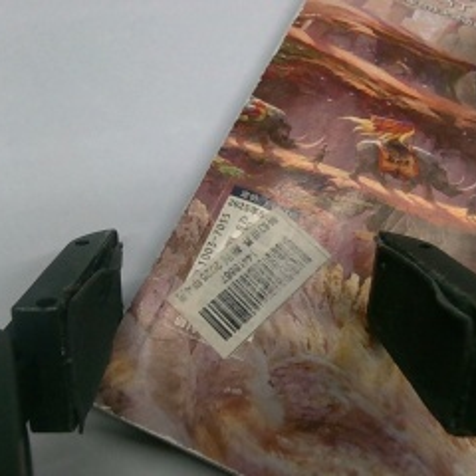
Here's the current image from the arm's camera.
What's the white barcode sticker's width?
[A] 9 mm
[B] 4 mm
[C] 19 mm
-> [C]
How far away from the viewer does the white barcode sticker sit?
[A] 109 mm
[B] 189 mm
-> [A]
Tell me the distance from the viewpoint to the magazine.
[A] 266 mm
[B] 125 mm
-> [B]
